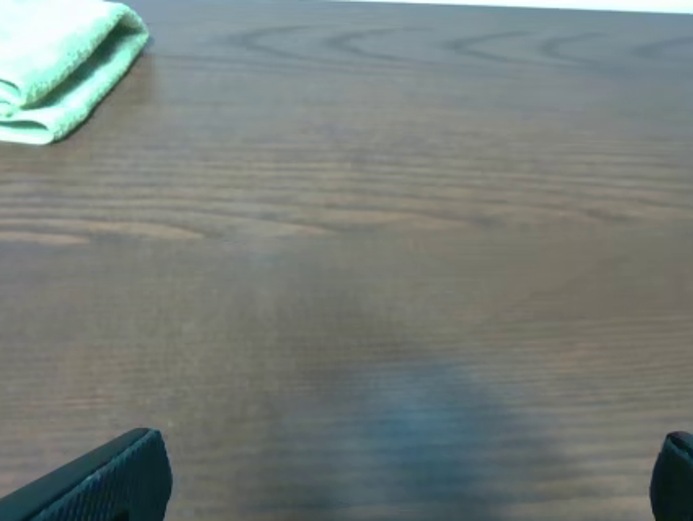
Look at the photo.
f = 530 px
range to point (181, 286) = 29.1 centimetres.
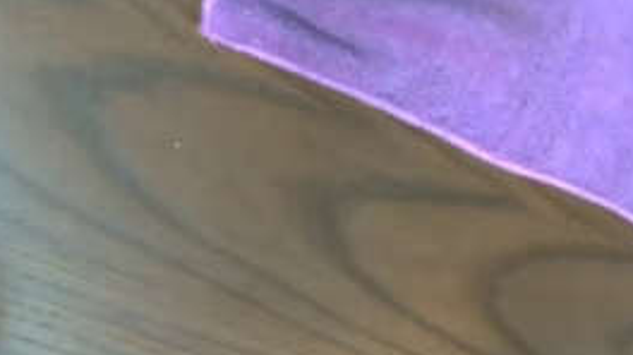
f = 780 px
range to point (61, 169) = 30.7 centimetres.
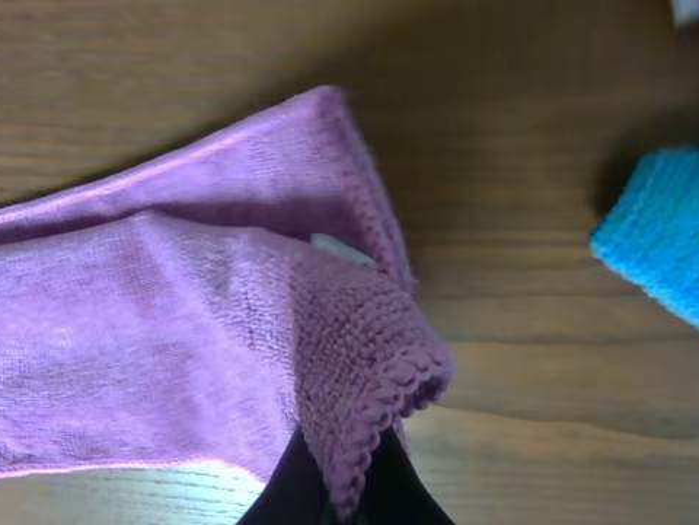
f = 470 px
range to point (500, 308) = 16.6 centimetres.
